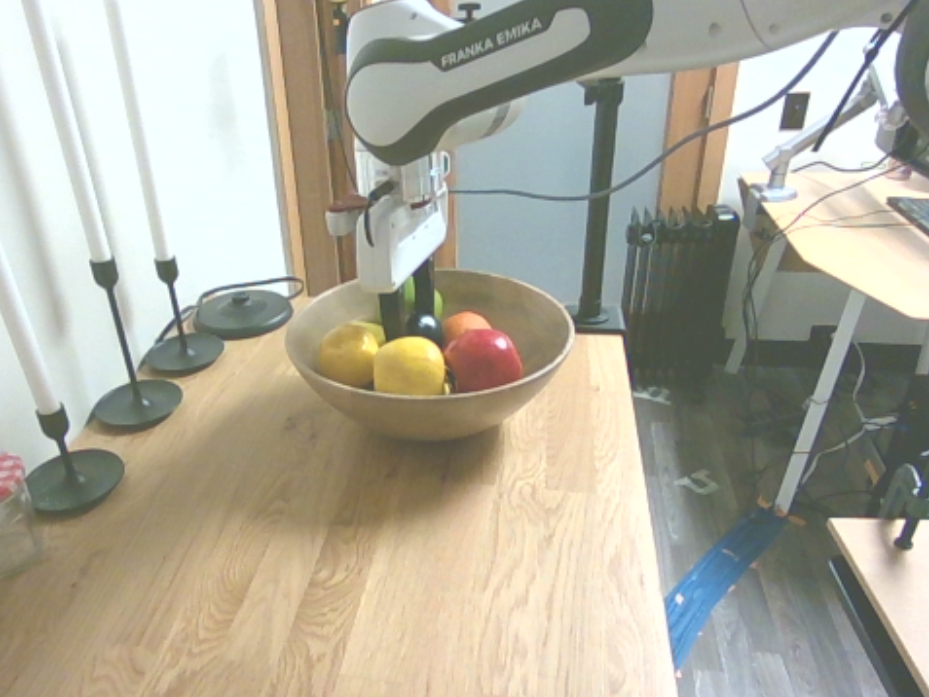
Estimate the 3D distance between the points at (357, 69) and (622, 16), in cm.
20.9
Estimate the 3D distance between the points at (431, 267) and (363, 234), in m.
0.16
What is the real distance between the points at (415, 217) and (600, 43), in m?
0.31
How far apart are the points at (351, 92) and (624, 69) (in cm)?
21.1
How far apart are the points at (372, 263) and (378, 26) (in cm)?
21.0
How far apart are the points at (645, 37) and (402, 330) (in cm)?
37.2
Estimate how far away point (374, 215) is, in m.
0.71
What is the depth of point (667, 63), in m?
0.52
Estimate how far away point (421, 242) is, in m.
0.80
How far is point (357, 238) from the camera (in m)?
0.72
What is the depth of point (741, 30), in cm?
49.0
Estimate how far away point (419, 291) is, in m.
0.87
